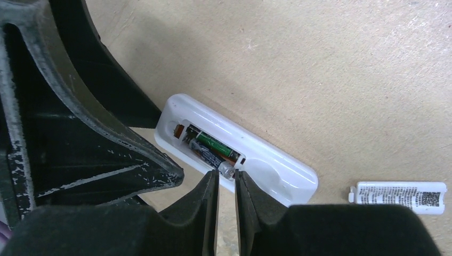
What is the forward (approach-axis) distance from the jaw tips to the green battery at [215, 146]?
0.031 m.
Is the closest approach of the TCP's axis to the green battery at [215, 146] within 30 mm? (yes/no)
Yes.
